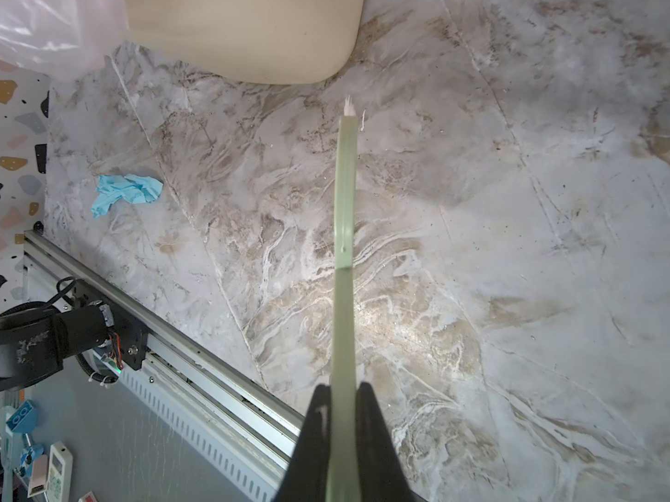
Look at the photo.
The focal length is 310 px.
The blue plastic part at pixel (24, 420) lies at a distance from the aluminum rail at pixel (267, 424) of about 666mm.
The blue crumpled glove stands 26mm high.
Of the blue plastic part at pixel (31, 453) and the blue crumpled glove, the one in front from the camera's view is the blue crumpled glove.
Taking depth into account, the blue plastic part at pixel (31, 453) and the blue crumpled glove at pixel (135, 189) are 655mm apart.
